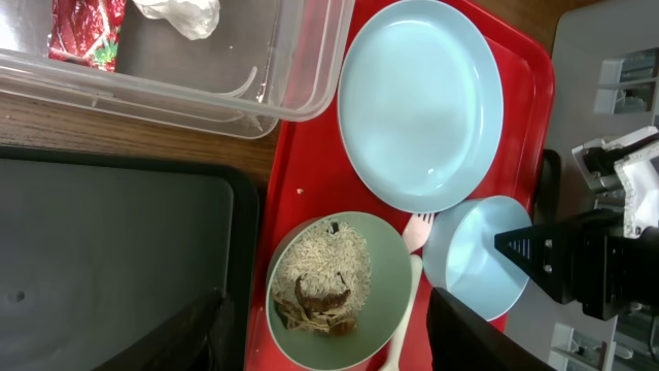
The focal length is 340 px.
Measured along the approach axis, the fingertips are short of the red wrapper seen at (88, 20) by 13.8 centimeters.
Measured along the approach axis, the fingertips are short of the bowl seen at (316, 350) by 10.0 centimeters.
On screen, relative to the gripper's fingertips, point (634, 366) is lower.
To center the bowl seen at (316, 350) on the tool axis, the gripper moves 0.9 centimeters left and 14.9 centimeters down.
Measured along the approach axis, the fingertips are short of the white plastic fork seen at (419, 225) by 19.7 centimeters.
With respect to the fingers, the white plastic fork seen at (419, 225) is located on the right.
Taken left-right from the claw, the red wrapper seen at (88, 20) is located 13.6 centimeters left.
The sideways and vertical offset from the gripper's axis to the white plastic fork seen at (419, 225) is 8.5 centimeters right and 9.9 centimeters down.
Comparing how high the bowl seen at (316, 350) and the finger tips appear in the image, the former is lower.
